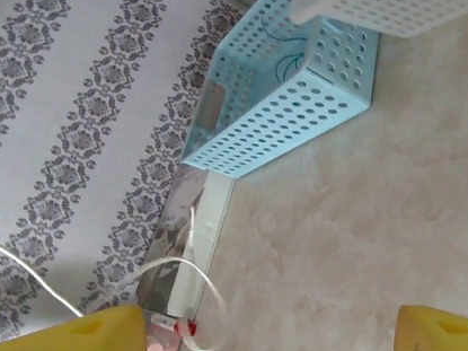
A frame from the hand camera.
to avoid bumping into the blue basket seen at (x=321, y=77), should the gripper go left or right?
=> left
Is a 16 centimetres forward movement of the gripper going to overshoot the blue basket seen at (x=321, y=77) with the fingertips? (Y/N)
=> N
